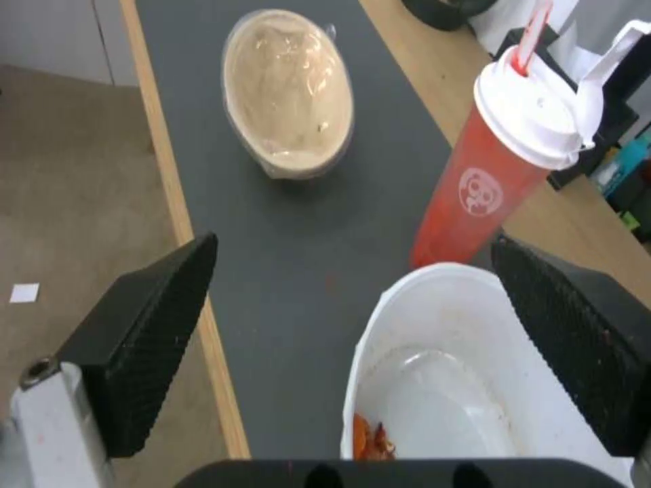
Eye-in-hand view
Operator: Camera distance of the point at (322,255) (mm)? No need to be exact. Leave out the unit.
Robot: 368
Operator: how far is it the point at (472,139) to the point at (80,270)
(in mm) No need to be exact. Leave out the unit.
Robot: 1214
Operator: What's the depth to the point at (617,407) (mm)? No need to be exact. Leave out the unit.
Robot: 71
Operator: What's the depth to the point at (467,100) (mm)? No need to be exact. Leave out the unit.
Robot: 598
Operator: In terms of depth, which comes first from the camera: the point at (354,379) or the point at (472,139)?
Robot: point at (354,379)
